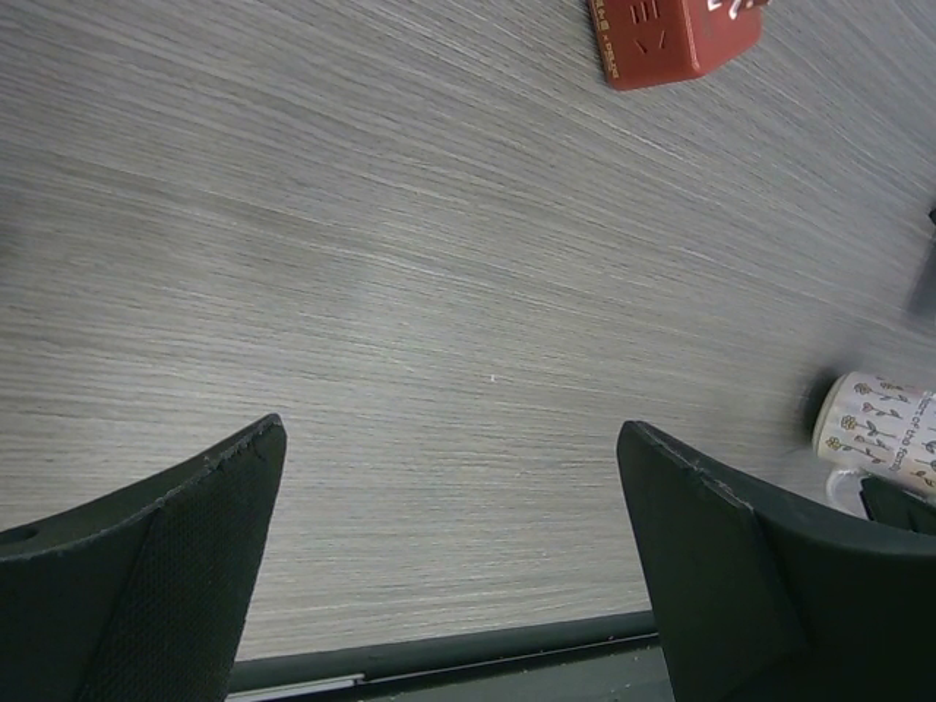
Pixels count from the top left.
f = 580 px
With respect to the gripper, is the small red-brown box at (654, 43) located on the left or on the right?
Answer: right
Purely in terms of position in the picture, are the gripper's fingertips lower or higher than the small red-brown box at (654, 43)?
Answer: lower
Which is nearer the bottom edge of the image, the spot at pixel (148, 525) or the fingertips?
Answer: the spot at pixel (148, 525)
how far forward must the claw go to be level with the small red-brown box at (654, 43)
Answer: 20.3 cm
